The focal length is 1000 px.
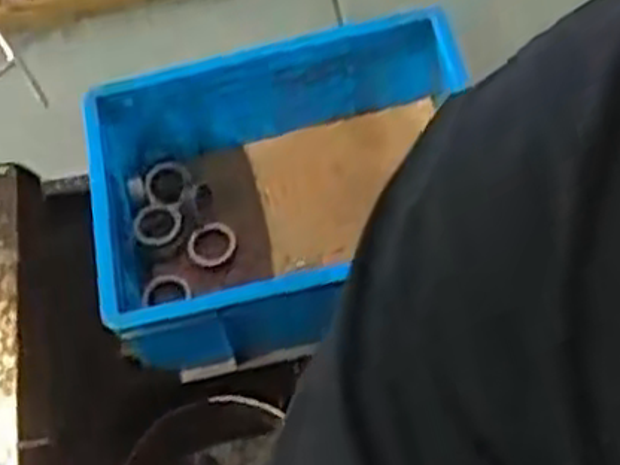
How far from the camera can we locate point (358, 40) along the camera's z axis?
86.2 cm

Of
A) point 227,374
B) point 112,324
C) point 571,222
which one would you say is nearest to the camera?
point 571,222

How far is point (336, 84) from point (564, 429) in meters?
0.678

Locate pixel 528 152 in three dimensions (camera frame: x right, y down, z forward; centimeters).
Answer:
(5.6, -2.0, 25.8)

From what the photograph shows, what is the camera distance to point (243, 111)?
0.926 meters

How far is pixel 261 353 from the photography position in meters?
0.852

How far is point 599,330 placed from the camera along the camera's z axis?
0.253m

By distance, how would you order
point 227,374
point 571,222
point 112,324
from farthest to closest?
point 227,374 → point 112,324 → point 571,222

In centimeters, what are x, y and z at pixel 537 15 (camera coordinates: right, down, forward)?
(47.4, -45.3, 212.0)

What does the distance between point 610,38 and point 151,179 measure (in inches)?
27.80

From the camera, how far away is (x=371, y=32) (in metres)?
0.865

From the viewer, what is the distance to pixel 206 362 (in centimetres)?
84.6

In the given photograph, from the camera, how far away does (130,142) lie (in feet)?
2.991

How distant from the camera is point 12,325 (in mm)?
769

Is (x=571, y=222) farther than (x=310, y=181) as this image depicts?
No

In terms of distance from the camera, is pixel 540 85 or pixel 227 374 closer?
pixel 540 85

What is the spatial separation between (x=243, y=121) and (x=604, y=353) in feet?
2.320

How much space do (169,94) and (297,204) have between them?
0.503 ft

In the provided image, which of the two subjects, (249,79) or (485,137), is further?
(249,79)

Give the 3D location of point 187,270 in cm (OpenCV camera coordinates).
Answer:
(-11.1, 3.4, 90.0)

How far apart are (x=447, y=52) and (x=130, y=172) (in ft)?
1.016

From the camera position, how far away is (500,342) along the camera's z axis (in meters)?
0.253

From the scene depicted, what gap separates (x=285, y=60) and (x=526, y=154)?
638 millimetres
